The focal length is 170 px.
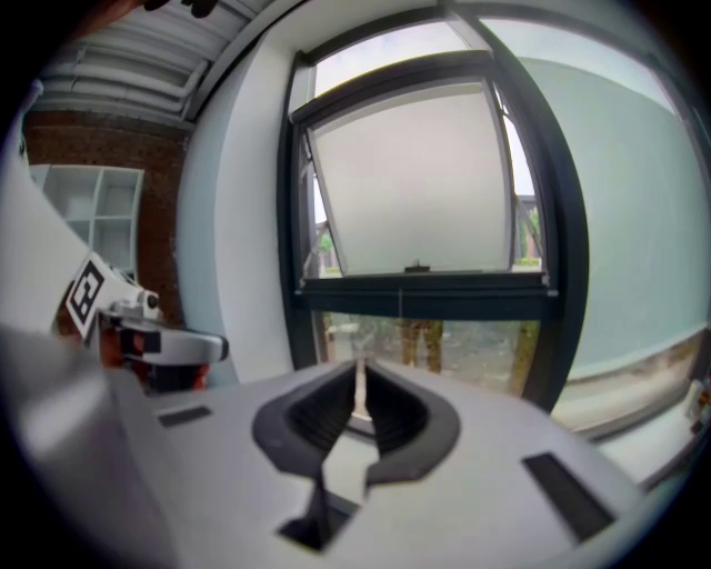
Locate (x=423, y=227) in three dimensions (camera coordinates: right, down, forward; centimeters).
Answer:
(27.9, -22.9, 67.4)

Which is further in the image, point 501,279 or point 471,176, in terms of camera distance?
point 471,176

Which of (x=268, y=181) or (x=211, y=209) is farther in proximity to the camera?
(x=268, y=181)

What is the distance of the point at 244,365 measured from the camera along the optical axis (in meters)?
0.48

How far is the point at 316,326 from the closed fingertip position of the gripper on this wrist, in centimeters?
71.1

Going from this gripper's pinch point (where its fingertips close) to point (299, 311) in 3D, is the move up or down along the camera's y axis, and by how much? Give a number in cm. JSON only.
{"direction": "down", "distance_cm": 8.0}

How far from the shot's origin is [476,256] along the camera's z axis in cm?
62.7

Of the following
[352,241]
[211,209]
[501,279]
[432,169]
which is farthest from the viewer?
[352,241]

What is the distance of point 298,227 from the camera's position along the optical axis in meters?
0.62

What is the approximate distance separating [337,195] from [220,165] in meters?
0.51

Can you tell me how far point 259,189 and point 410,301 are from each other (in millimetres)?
670

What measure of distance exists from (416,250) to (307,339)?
2.098ft

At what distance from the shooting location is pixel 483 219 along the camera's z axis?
55.8cm

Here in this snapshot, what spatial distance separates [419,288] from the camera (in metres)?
0.44

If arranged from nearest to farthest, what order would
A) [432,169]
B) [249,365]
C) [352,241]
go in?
[249,365] → [432,169] → [352,241]

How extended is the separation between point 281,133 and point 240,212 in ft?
1.46

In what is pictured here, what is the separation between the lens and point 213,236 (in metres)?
0.41

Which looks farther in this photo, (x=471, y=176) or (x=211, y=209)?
(x=471, y=176)

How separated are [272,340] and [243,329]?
0.448 feet

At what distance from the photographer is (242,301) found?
493 millimetres

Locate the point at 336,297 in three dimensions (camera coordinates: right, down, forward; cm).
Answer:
(-7.9, 5.8, 56.5)

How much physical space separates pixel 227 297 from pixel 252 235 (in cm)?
23.3

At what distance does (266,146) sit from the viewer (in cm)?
53.0

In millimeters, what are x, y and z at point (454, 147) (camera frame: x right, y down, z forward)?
(367, -511, 486)

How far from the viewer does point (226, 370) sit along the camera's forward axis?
1.554 ft

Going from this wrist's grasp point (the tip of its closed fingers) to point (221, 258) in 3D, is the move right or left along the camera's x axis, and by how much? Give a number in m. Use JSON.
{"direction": "left", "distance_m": 0.417}

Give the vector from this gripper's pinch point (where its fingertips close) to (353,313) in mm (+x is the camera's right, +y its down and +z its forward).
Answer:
(-10, 60, 449)
